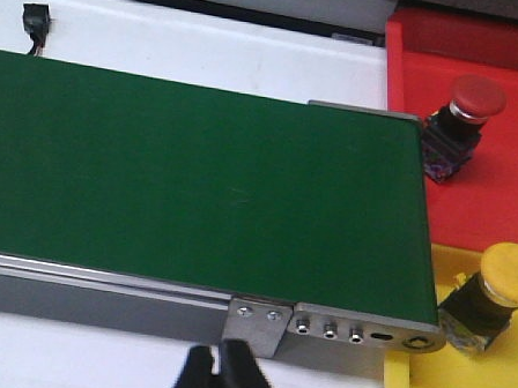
| the red button at x=479, y=96 distance to camera (inches) | 15 |
